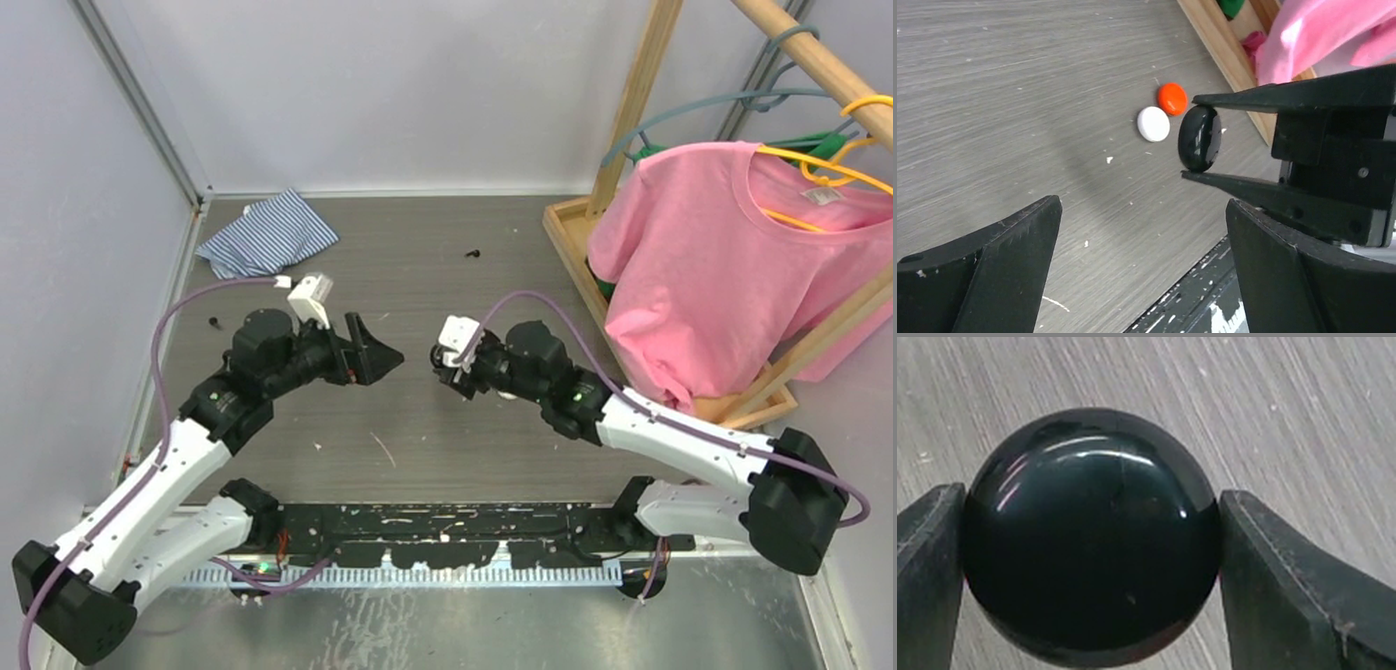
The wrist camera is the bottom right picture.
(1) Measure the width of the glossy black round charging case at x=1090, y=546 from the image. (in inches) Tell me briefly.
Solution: I'd put it at 1.9 inches.
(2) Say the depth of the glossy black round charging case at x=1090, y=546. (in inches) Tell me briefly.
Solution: Maybe 5.2 inches.
